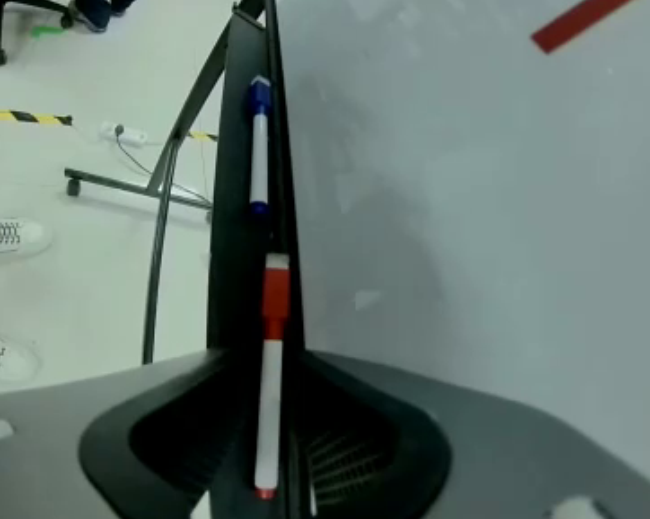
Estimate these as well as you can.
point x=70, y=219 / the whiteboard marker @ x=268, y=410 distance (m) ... 0.983
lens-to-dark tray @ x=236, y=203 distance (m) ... 0.138
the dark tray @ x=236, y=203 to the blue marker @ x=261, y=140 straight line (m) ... 0.048
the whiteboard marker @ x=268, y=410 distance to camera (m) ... 0.114
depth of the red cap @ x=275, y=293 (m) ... 0.135
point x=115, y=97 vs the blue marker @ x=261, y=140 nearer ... blue marker @ x=261, y=140
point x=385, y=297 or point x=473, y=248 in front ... point x=473, y=248
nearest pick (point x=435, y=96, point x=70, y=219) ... point x=435, y=96
